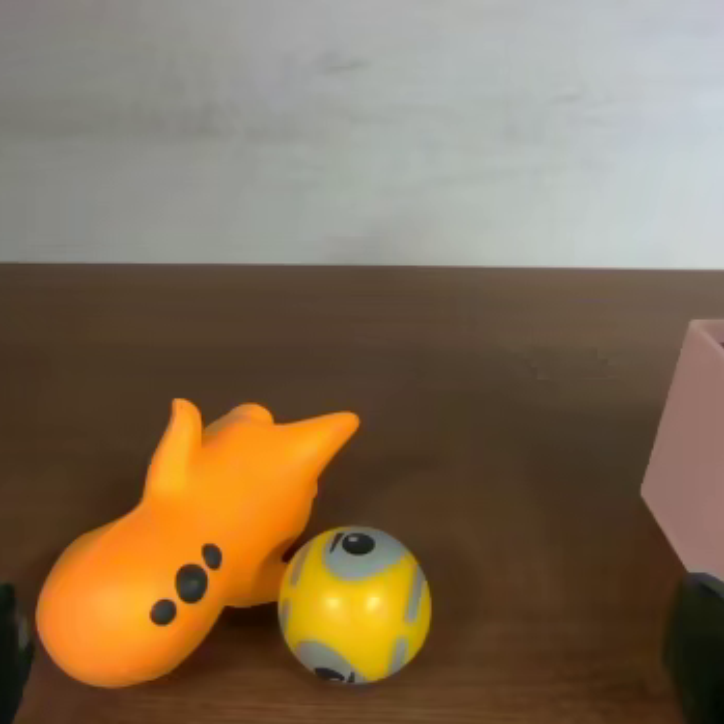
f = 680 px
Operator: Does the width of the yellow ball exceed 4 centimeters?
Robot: Yes.
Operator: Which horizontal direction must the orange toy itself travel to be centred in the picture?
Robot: Right.
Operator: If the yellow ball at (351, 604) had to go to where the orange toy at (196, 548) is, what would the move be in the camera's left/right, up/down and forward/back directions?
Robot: 5.9 centimeters to the left; 1.4 centimeters up; 2.2 centimeters forward.
